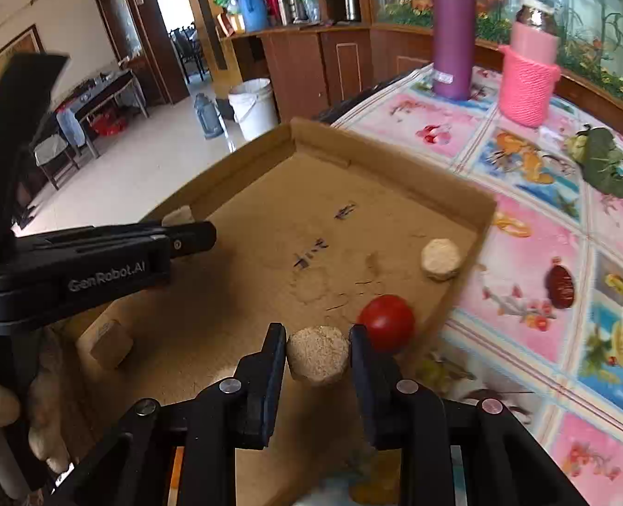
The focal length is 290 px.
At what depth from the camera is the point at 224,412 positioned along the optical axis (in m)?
0.07

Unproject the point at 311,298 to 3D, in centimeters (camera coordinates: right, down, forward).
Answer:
(0.0, 2.8, 17.4)

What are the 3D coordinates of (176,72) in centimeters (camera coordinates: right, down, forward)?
(-168.0, -225.6, 273.7)

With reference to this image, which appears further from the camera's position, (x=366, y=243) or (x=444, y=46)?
(x=444, y=46)

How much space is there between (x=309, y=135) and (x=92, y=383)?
287mm

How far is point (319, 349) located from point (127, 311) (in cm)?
16.6

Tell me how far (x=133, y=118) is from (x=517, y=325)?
4292mm

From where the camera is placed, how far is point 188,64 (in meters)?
3.26

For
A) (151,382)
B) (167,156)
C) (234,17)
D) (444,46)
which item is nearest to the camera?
(151,382)

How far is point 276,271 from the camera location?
0.623 ft

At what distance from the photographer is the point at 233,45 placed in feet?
4.92

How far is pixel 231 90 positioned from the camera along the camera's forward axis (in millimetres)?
1684

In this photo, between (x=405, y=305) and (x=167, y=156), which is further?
(x=167, y=156)

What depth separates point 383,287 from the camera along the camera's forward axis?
17.2 centimetres

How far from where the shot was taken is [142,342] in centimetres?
16.9

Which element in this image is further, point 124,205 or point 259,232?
point 124,205

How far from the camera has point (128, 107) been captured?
3.01 meters

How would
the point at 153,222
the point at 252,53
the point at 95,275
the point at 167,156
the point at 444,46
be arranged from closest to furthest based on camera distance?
the point at 95,275 < the point at 153,222 < the point at 444,46 < the point at 252,53 < the point at 167,156

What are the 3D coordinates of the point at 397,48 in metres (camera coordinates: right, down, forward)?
(0.394, -0.948, 1.022)

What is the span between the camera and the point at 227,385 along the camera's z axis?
0.257 feet

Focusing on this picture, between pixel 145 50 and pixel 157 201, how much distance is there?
8.041 ft

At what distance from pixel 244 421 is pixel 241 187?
8.61 inches

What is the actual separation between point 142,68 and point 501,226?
13.432 feet
